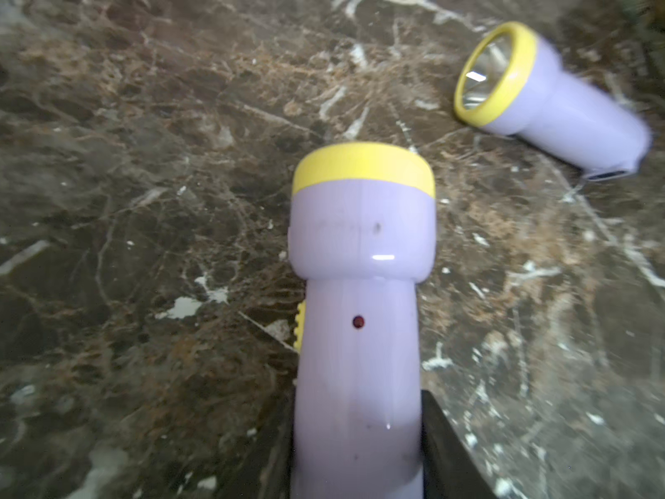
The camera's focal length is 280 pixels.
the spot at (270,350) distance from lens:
11 centimetres
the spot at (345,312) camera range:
7 centimetres
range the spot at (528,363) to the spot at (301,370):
13 centimetres
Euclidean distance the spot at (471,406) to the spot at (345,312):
10 centimetres
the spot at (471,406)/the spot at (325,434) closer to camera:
The spot at (325,434)
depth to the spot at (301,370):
8 centimetres
